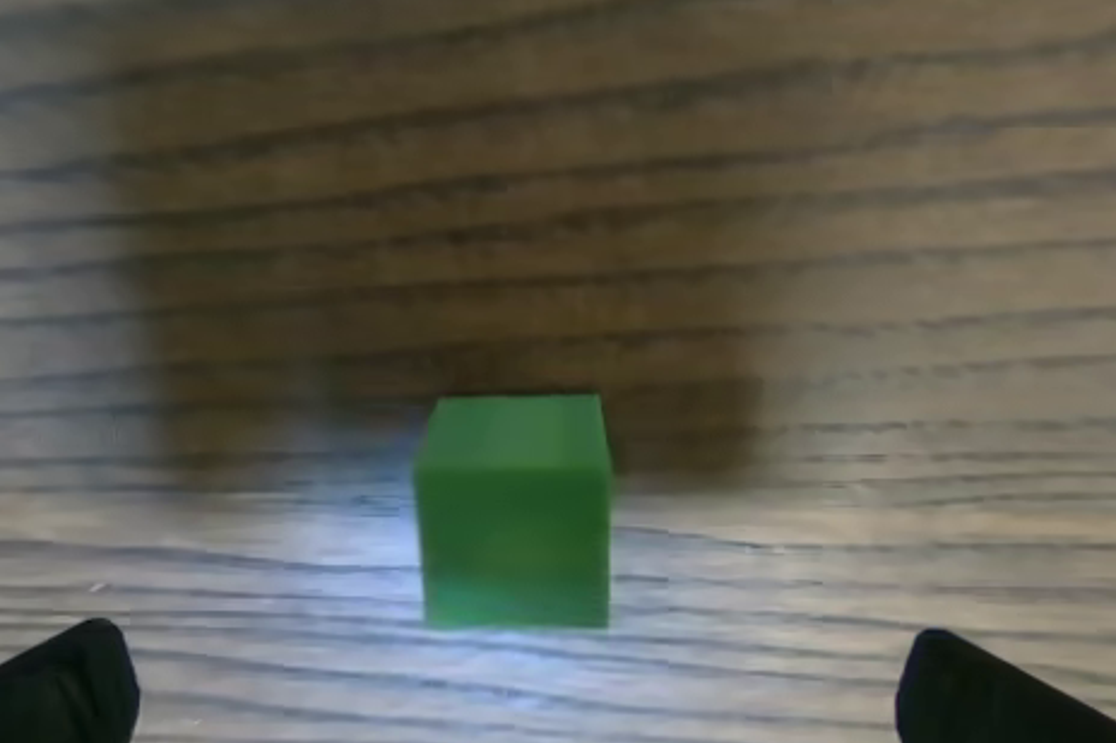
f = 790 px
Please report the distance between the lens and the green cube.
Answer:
103mm.
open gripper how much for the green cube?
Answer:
26mm.
